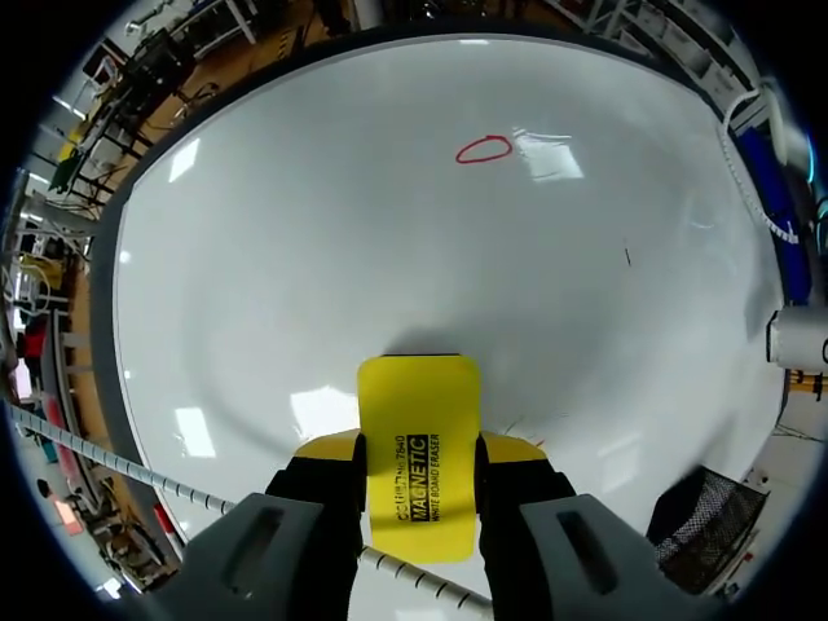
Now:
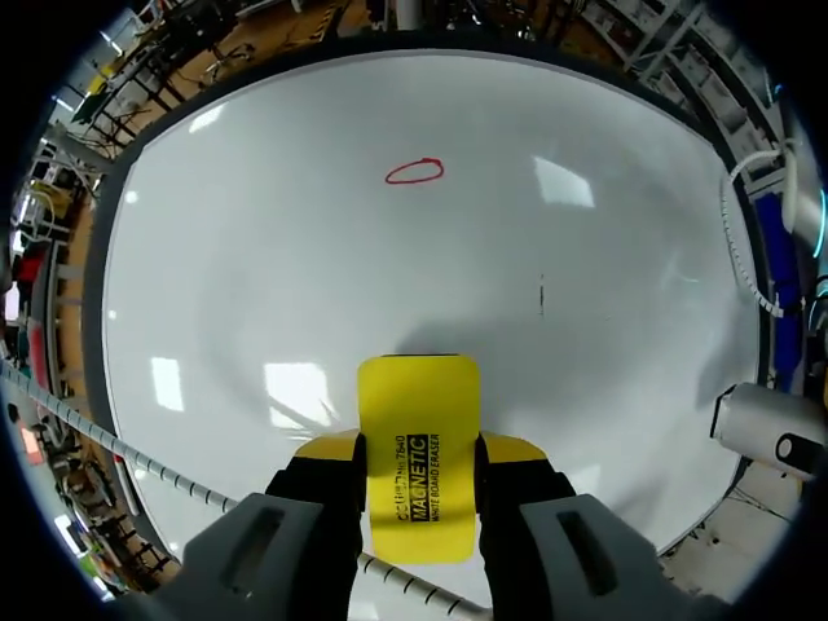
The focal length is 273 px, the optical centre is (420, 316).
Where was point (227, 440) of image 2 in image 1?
hidden
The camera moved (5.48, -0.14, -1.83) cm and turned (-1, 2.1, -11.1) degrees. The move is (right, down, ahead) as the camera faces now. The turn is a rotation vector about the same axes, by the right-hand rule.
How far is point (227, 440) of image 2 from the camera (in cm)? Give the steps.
Same point in image 1: hidden, so can't triangulate
Depth by eye ≈ 14.7 cm
